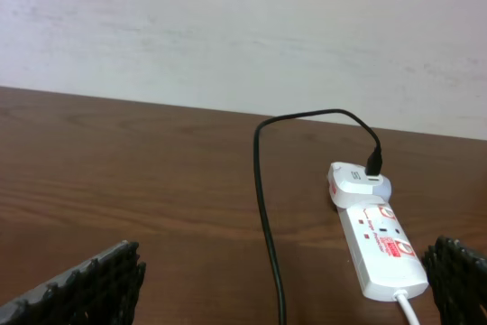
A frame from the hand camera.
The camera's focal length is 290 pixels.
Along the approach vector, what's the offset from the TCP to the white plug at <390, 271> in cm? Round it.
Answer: About 13 centimeters, forward only.
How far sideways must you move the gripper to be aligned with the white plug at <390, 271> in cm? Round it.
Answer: 11 centimeters right, more or less.
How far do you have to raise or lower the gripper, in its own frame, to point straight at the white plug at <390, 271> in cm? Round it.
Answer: Moving 13 centimeters down aligns it.
